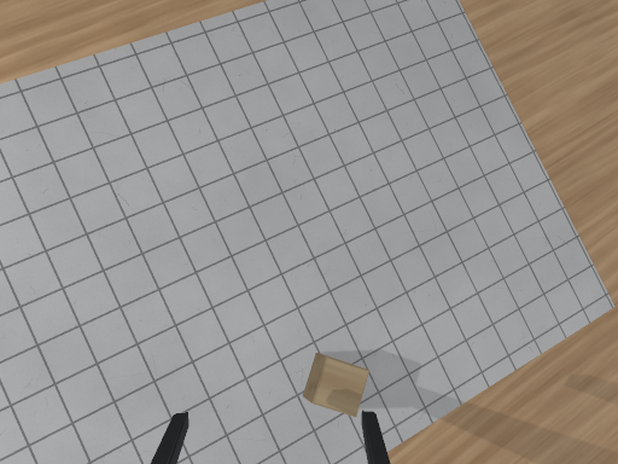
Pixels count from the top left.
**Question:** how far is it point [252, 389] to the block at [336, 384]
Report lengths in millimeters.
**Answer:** 40

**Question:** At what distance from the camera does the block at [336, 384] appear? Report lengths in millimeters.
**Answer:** 214

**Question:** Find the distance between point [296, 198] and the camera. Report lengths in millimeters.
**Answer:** 245

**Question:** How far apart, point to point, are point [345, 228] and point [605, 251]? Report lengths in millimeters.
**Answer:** 154

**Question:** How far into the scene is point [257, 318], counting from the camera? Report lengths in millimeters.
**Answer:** 232

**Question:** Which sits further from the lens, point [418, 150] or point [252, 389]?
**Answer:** point [418, 150]

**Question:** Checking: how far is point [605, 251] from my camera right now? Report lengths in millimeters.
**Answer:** 283

